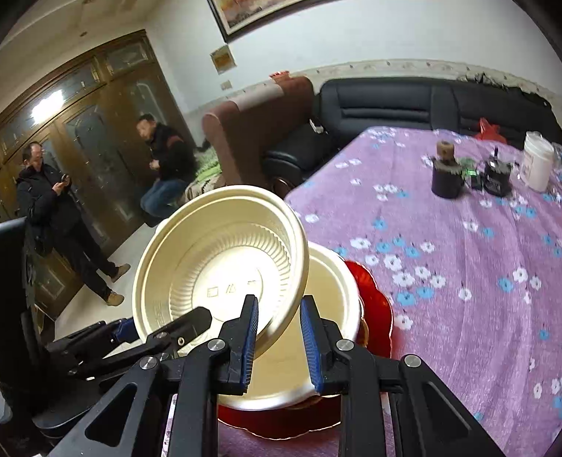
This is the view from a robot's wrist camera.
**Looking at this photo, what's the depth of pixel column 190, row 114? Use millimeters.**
2748 millimeters

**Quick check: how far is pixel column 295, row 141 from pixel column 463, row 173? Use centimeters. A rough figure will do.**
118 centimeters

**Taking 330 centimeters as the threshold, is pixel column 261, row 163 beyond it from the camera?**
no

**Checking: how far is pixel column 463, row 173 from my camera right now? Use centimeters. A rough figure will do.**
30 centimeters

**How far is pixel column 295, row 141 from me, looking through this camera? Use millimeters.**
1364 millimeters

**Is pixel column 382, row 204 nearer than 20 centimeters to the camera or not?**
no

